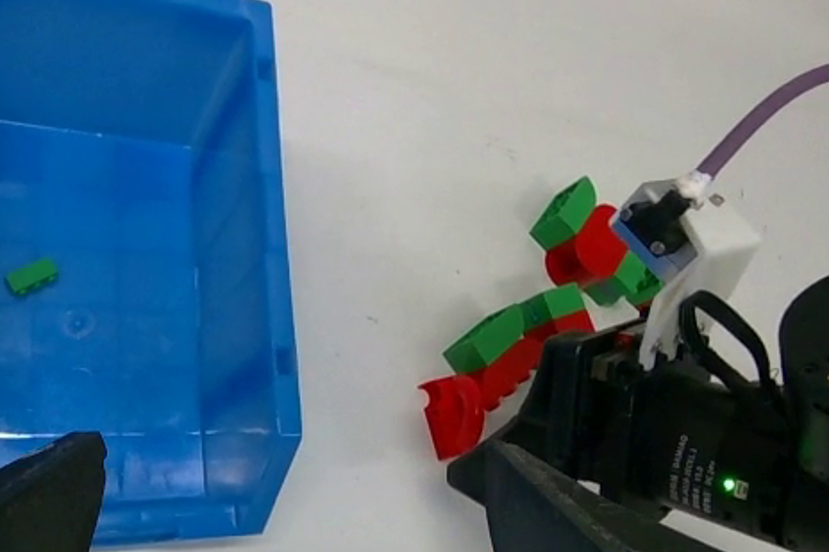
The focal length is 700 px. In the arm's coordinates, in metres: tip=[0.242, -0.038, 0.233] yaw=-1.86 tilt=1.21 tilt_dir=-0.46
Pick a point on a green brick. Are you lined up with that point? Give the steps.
Green brick: at (561, 220)
Going straight down, the gripper lands at: (145, 518)
Error right in the image ~ 0.268 m
Error up in the image ~ 0.213 m
Image right, in the arm's axes = (cos(yaw), sin(yaw)) = (cos(-1.86), sin(-1.86)) = (-0.285, -0.958)
Image up, in the arm's axes = (-sin(yaw), cos(yaw)) = (0.958, -0.285)
Move = error right * image right + error up * image up = 0.268 * (-0.285, -0.958) + 0.213 * (0.958, -0.285) = (0.128, -0.317) m
New position = tip + move = (0.242, -0.038) + (0.128, -0.317) = (0.370, -0.355) m
Distance to move = sqrt(0.128**2 + (-0.317)**2) = 0.342 m
Lined up (within 0.02 m)? 0.342 >= 0.02, so no
